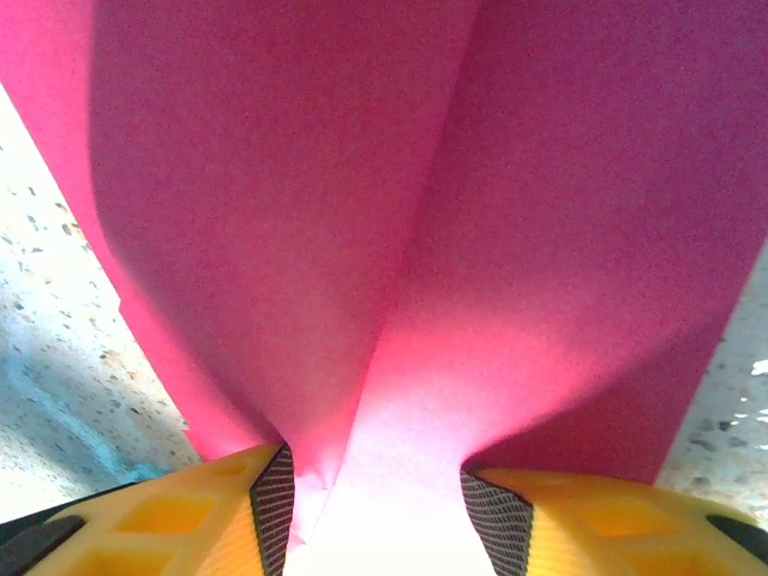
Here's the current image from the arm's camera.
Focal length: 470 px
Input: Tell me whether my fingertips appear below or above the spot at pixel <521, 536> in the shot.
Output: In the shot, the fingertips are above the spot at pixel <521, 536>.
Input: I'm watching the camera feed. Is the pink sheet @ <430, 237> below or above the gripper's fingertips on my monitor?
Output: The pink sheet @ <430, 237> appears above the gripper's fingertips in the picture.
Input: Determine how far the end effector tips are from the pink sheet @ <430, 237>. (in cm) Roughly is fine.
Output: Measured at the fingertips, my distance to the pink sheet @ <430, 237> is 5 centimeters.
